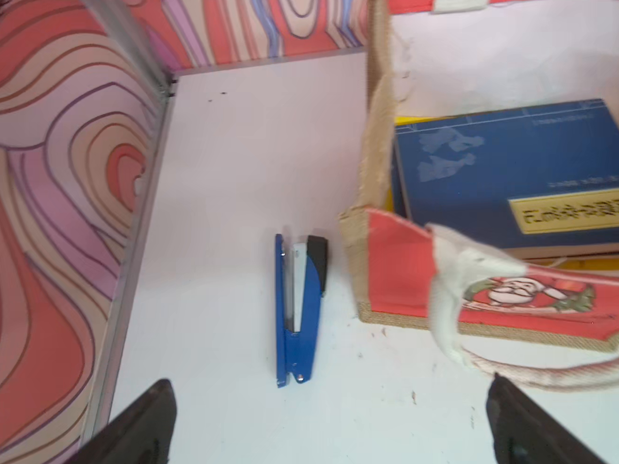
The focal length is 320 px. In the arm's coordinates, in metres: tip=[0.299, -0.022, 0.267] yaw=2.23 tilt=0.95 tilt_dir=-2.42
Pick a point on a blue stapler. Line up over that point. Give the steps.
Blue stapler: at (303, 267)
Going straight down, the gripper lands at: (350, 396)
Gap right in the picture ≈ -0.048 m
Gap up in the picture ≈ 0.121 m
Picture right, in the arm's axes = (cos(yaw), sin(yaw)) = (cos(2.23), sin(2.23)) = (-0.612, 0.790)
Picture up, in the arm's axes = (-sin(yaw), cos(yaw)) = (-0.790, -0.612)
Move = gap right · picture right + gap up · picture up = -0.048 · (-0.612, 0.790) + 0.121 · (-0.790, -0.612) = (-0.066, -0.112) m
New position = tip + move = (0.299, -0.022) + (-0.066, -0.112) = (0.233, -0.134) m
Distance to move = √((-0.066)² + (-0.112)²) = 0.130 m
Lined up to begin with (within 0.02 m)? 0.130 ≥ 0.02, so no
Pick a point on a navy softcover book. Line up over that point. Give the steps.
Navy softcover book: at (531, 177)
Going straight down, the gripper lands at: (350, 396)
Gap right in the picture ≈ 0.156 m
Gap up in the picture ≈ 0.146 m
Picture right, in the arm's axes = (cos(yaw), sin(yaw)) = (cos(2.23), sin(2.23)) = (-0.612, 0.790)
Picture up, in the arm's axes = (-sin(yaw), cos(yaw)) = (-0.790, -0.612)
Move = gap right · picture right + gap up · picture up = 0.156 · (-0.612, 0.790) + 0.146 · (-0.790, -0.612) = (-0.211, 0.034) m
New position = tip + move = (0.299, -0.022) + (-0.211, 0.034) = (0.088, 0.012) m
Distance to move = √((-0.211)² + 0.034²) = 0.214 m
Lined up to begin with (within 0.02 m)? 0.214 ≥ 0.02, so no
